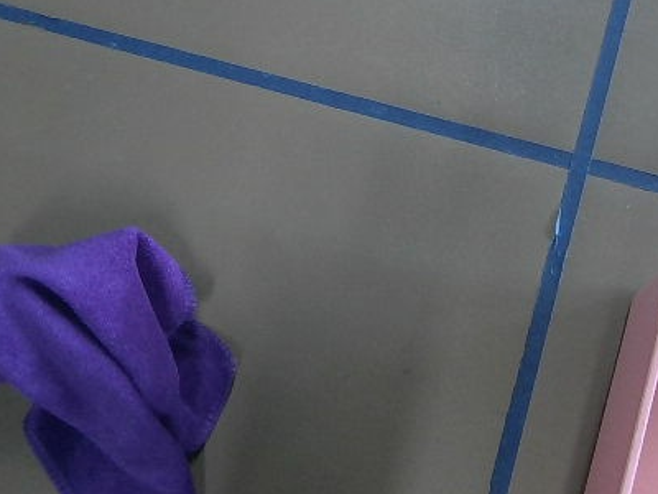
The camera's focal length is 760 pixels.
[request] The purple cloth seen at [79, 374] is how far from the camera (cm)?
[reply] The camera is 36.8 cm from the purple cloth seen at [79, 374].
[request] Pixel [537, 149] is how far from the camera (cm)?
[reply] The camera is 42.7 cm from pixel [537, 149].
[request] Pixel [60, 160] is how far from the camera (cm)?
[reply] The camera is 46.5 cm from pixel [60, 160].
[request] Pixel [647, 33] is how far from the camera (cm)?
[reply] The camera is 42.9 cm from pixel [647, 33].
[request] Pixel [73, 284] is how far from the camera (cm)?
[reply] The camera is 35.3 cm from pixel [73, 284].
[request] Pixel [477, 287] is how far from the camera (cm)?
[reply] The camera is 41.9 cm from pixel [477, 287].
